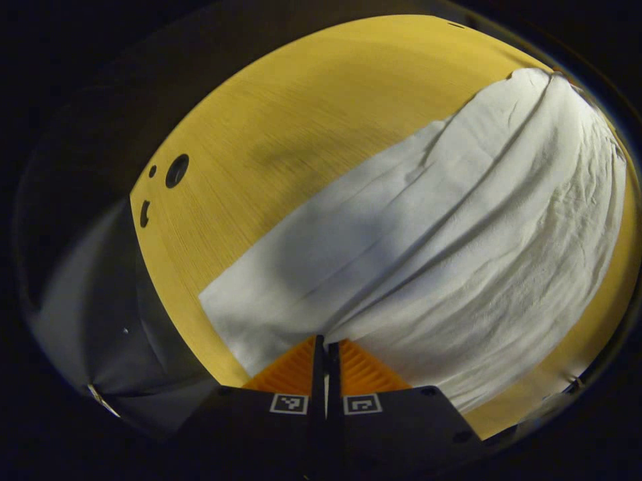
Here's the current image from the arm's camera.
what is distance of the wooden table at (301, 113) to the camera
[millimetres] Its depth is about 187 mm.
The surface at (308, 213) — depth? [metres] It's roughly 0.167 m from the lens.
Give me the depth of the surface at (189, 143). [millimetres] The depth is 249 mm.
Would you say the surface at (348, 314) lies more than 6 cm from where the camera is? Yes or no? yes
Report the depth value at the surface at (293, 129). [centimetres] I'd estimate 18.6 cm.
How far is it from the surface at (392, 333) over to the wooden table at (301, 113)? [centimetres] Just about 24.0 cm.
